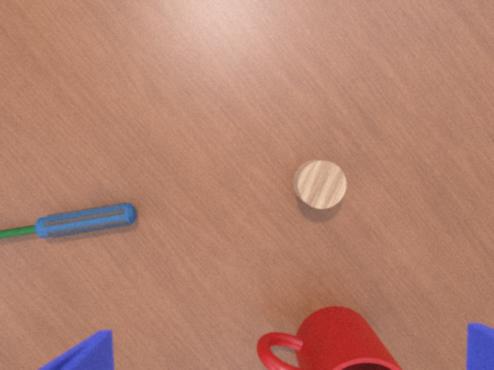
the 3d offset from hand to the cylinder in hand frame
1: 4.2 centimeters to the left, 2.7 centimeters down, 17.6 centimeters forward
2: 4.2 centimeters to the right, 2.7 centimeters up, 17.6 centimeters forward
3: 4.2 centimeters to the left, 2.7 centimeters up, 17.6 centimeters forward
4: 4.2 centimeters to the right, 2.7 centimeters down, 17.6 centimeters forward
2: 4.2 centimeters to the right, 2.7 centimeters up, 17.6 centimeters forward

With respect to the gripper, is the screwdriver located on the left or on the right?
1: left
2: right
1: left

From the wrist camera view, how far is the spot at (187, 219) from the fingertips?
1: 6.4 centimeters
2: 21.0 centimeters
3: 9.5 centimeters
4: 14.1 centimeters
2: 21.0 centimeters

What's the approach-axis offset to the screwdriver from the fingertips?
1: 18.4 centimeters
2: 3.8 centimeters
3: 6.4 centimeters
4: 10.8 centimeters
1: 18.4 centimeters

The spot at (297, 324): still ahead of the fingertips after they advance 34 centimeters in the direction they face?
1: No
2: Yes
1: No

How far left or right should I steer the arm to line up with the spot at (443, 79)?
1: 14.3 centimeters to the right
2: 14.3 centimeters to the left
1: 14.3 centimeters to the right

Give me the depth of the spot at (443, 79).
1: 61.6 centimeters
2: 13.4 centimeters
3: 6.2 centimeters
4: 28.7 centimeters
4: 28.7 centimeters

